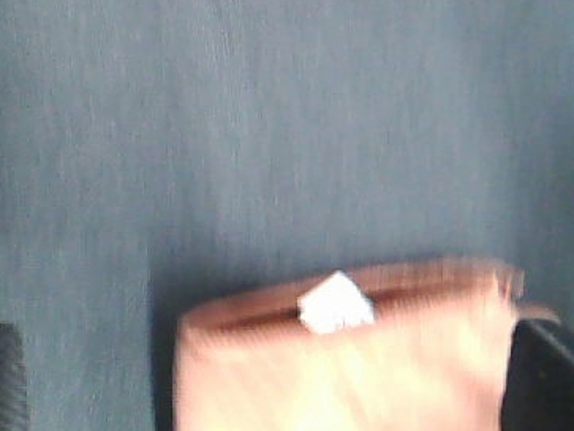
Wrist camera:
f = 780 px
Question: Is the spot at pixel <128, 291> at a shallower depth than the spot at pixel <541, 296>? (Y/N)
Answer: Y

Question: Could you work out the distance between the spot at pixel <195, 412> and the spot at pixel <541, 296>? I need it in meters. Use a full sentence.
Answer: The Euclidean distance from the spot at pixel <195, 412> to the spot at pixel <541, 296> measures 0.199 meters.

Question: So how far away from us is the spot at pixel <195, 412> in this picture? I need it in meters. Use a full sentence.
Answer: From the viewpoint of this photo, the spot at pixel <195, 412> is 0.237 meters away.

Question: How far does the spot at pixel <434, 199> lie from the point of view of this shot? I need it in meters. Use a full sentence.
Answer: The spot at pixel <434, 199> is at a depth of 0.334 meters.

